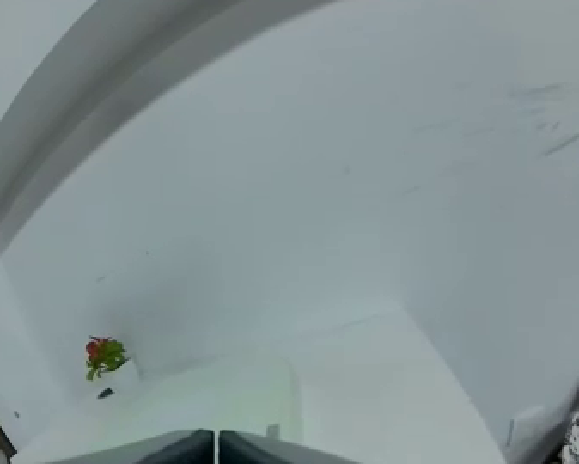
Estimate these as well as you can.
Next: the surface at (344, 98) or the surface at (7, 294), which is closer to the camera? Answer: surface at (344, 98)
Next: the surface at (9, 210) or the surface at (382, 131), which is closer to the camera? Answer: surface at (382, 131)
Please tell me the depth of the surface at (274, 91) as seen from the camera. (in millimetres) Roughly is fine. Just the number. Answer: 490
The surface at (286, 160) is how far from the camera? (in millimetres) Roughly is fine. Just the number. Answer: 492
